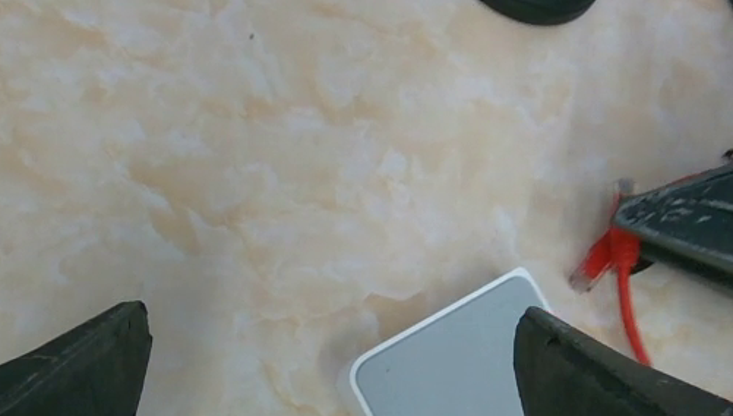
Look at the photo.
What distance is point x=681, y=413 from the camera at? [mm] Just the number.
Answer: 86
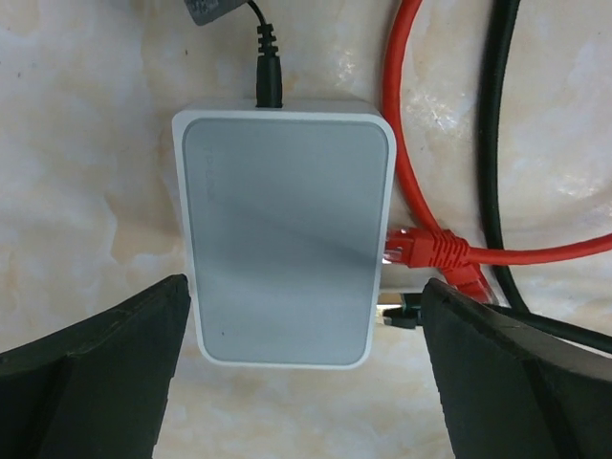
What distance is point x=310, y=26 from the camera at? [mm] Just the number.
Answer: 133
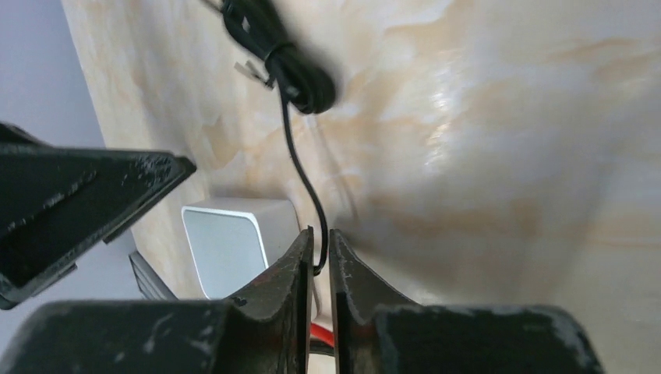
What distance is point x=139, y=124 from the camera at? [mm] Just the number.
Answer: 308
